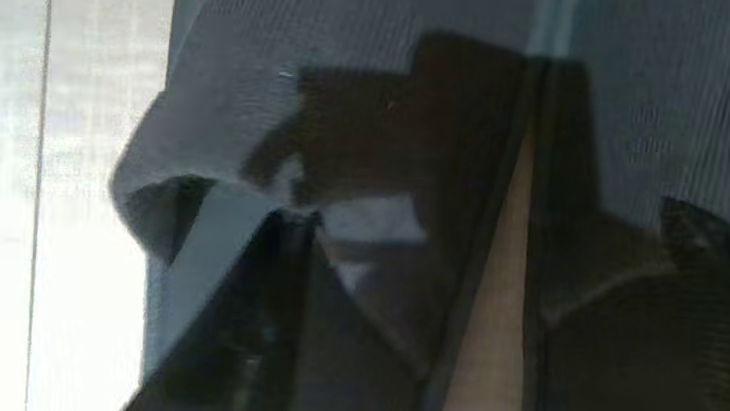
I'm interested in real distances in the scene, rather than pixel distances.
A straight line from pixel (468, 94) to pixel (69, 214) would be 13 cm long.
The depth of pixel (172, 1) is 19 cm.
The 3D distance between pixel (438, 104) and pixel (471, 9) comes to 2 cm.
Comparing pixel (471, 9) with pixel (69, 214), the object at greater depth is pixel (69, 214).
The camera is separated from pixel (468, 94) by 11 cm.
Relative to the camera, pixel (574, 88) sits at a depth of 11 cm.
Measured point to point, pixel (104, 408) and pixel (172, 1) are 12 cm apart.
